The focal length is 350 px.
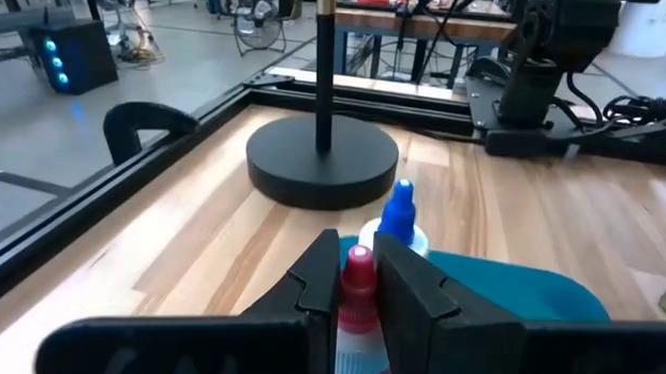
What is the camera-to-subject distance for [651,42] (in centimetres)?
387.7

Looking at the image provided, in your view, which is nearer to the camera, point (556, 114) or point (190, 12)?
point (556, 114)

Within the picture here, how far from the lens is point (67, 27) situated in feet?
8.643

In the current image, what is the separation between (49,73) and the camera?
2743 millimetres

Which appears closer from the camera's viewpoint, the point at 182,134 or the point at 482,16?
the point at 182,134

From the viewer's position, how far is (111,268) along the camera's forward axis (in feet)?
0.778

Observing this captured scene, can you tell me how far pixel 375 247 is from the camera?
0.327ft

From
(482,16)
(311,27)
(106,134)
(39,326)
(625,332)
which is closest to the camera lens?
(625,332)

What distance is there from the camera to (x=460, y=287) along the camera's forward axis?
0.071 metres

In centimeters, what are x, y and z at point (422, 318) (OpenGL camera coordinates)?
(1.7, -2.6, -6.8)

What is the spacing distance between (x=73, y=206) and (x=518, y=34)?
47.1 centimetres

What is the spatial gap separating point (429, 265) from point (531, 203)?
300 millimetres

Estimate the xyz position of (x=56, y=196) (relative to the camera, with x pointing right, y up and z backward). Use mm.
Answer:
(-1366, -48, -1691)

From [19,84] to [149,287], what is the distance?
3828 millimetres

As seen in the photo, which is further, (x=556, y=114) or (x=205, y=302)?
(x=556, y=114)

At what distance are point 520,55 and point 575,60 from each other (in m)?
0.056

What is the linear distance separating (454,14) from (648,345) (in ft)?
5.295

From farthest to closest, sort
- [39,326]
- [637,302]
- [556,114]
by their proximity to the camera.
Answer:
[556,114] > [637,302] > [39,326]

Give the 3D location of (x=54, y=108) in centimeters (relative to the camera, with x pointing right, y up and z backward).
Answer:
(-208.2, 58.4, -256.1)

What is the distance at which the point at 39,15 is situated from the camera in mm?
2676

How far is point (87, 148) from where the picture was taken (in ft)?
6.927

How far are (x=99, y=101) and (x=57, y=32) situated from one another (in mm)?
545

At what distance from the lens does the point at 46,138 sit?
7.162 ft
